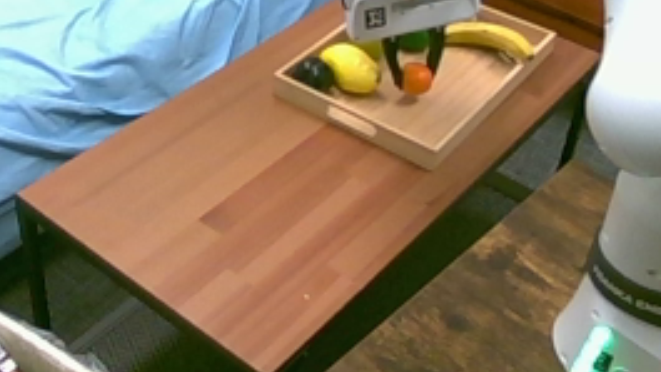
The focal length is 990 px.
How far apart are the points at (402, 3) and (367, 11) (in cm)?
5.4
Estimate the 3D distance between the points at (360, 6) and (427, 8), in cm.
10.4
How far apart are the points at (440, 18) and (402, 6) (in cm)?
6.3
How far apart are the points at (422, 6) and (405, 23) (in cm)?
3.5
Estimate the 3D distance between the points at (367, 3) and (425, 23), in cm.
9.8
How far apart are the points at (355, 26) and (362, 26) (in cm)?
1.1
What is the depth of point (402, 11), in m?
1.437
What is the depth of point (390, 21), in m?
1.440
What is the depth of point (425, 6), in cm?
144.0
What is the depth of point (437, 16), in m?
1.451
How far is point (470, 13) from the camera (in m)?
1.459
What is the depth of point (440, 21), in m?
1.455
